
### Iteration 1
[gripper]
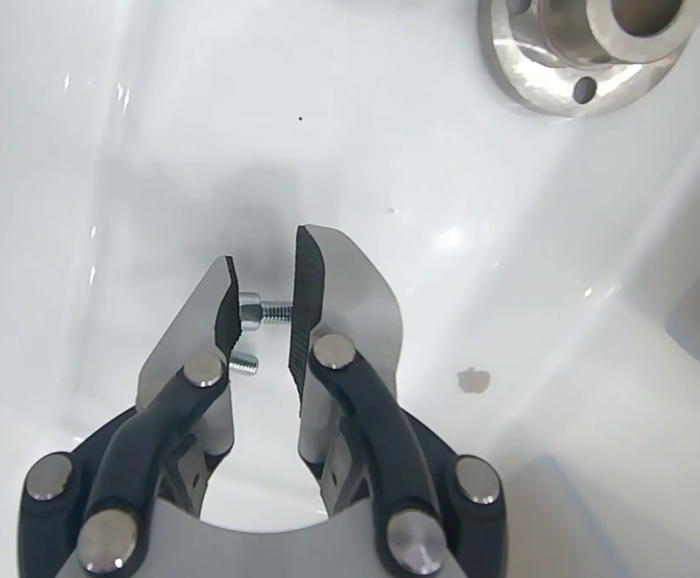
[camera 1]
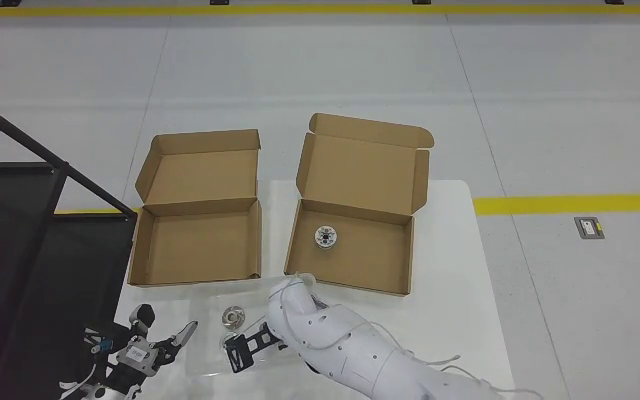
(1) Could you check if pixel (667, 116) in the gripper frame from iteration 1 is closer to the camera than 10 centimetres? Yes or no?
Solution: No

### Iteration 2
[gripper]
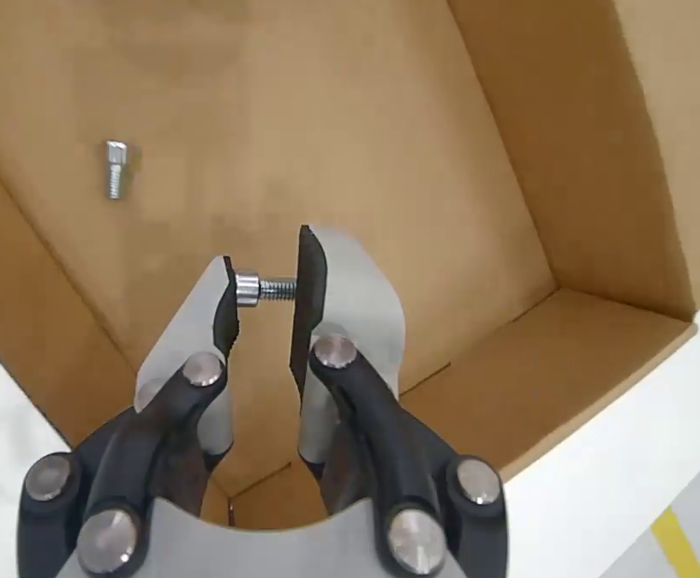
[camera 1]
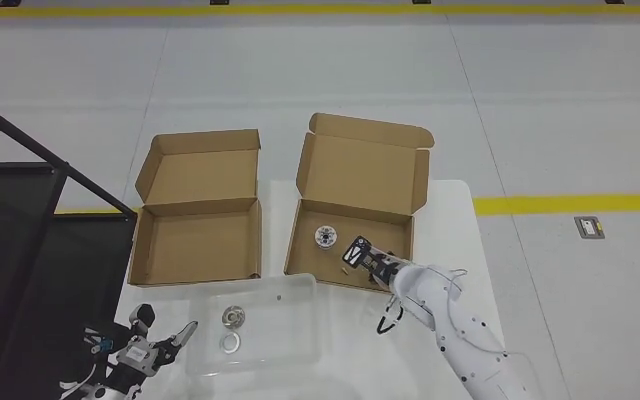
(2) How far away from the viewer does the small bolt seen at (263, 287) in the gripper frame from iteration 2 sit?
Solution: 11.8 centimetres
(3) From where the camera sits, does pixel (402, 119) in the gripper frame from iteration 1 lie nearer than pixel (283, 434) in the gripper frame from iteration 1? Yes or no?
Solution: Yes
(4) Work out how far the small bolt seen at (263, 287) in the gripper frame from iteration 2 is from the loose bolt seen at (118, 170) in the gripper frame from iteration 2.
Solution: 7.9 centimetres
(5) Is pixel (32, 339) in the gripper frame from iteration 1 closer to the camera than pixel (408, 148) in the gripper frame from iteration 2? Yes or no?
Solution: Yes
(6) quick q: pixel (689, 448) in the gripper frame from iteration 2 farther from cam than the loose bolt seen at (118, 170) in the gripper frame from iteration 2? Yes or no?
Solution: Yes
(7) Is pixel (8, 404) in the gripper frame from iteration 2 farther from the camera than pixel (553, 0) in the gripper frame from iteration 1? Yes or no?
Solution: Yes
